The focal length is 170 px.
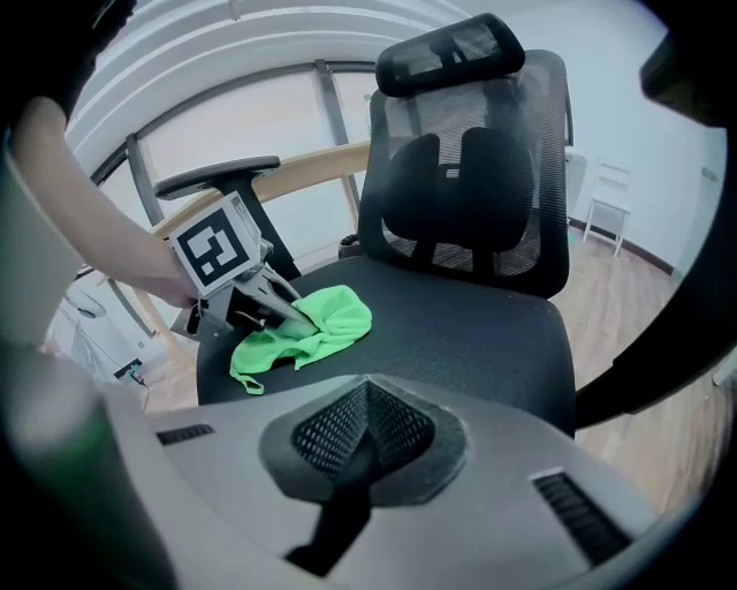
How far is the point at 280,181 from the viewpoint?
0.497 metres

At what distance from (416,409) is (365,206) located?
44.6cm

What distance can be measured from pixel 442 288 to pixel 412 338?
131 millimetres

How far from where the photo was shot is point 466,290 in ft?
0.863

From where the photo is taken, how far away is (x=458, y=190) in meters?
0.279

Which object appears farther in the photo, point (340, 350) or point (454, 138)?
point (454, 138)

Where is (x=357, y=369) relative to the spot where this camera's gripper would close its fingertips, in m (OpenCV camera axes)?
(-0.005, 0.029, 0.066)

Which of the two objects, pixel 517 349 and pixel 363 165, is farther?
pixel 363 165

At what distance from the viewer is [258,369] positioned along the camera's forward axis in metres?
0.193

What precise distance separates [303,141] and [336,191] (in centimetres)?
54.7

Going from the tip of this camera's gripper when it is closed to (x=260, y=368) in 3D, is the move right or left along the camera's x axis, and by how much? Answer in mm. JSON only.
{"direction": "left", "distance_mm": 134}

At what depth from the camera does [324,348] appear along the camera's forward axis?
7.96 inches

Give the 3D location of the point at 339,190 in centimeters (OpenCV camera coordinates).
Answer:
(-27.6, -93.6, 147.2)

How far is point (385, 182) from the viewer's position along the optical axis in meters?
0.374

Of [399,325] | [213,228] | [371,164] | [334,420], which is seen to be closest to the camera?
[334,420]

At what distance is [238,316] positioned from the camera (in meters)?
0.159

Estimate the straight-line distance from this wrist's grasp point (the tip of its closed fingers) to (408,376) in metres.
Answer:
0.069

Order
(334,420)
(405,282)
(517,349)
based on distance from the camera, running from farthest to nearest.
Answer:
(405,282) > (517,349) > (334,420)

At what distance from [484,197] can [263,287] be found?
1.199 feet

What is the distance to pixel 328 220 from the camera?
1.554 m

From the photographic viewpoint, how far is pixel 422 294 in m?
0.279

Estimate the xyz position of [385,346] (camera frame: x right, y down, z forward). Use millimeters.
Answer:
(19, 64, 194)

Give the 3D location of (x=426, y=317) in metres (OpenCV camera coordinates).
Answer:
(0.078, 0.036, 0.225)

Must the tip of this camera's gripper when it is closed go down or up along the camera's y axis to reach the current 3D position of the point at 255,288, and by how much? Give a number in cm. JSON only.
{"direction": "up", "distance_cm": 5.5}

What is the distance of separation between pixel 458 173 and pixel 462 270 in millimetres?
218

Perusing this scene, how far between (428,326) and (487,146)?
1.084ft

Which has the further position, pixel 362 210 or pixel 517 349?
pixel 362 210
